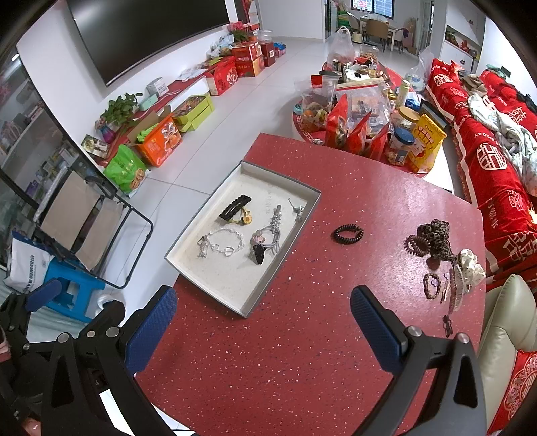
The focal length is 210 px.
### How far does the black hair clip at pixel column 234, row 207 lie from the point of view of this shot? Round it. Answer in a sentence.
I'd estimate 0.44 meters.

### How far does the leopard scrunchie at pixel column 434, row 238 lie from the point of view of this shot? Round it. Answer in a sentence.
I'd estimate 0.33 meters.

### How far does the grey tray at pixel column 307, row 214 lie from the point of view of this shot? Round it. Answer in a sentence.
I'd estimate 0.43 meters.

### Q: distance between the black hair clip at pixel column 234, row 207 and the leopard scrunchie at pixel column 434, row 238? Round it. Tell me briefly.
About 0.45 meters apart.

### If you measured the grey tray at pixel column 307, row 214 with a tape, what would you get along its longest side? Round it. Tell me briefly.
0.30 meters end to end.

